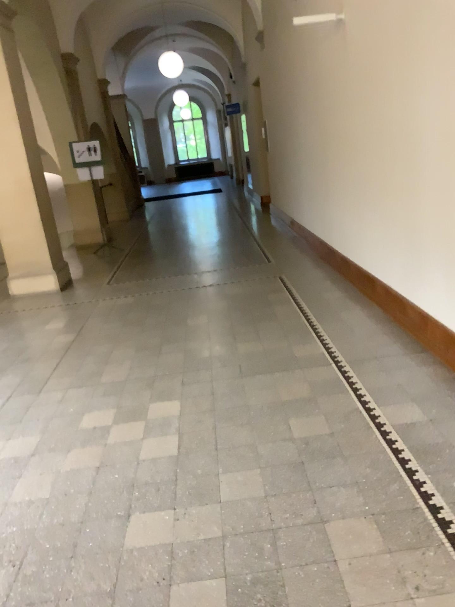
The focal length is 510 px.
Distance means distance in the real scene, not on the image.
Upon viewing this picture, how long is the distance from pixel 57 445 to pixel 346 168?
3.51 m

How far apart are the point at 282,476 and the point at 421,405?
3.01 feet

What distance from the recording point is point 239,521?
2.06m

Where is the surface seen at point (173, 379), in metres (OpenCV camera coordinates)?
(-0.36, 0.56, 3.44)

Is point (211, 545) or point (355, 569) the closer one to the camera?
point (355, 569)

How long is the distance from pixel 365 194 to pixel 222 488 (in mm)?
2952

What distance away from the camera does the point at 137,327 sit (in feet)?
14.9

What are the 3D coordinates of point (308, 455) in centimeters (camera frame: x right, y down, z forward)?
(39, 76, 244)

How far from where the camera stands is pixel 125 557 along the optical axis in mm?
1963

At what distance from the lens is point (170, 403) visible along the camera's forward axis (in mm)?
3117

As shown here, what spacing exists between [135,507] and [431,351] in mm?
2069

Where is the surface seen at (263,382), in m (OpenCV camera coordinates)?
(0.23, 0.54, 3.24)

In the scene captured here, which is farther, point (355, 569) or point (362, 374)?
point (362, 374)

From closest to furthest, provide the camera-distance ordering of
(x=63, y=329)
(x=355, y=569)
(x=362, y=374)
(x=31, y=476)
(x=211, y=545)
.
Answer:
1. (x=355, y=569)
2. (x=211, y=545)
3. (x=31, y=476)
4. (x=362, y=374)
5. (x=63, y=329)

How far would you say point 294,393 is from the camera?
3041mm

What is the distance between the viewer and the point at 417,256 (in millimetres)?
3432

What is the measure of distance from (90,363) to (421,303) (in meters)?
2.44

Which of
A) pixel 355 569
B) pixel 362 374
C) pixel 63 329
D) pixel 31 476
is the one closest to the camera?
pixel 355 569

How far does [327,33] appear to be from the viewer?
15.9ft

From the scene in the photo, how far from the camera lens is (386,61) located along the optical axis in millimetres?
3529

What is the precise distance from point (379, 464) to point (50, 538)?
1457 mm

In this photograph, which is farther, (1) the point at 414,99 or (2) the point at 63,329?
(2) the point at 63,329

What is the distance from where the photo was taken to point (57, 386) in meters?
3.56
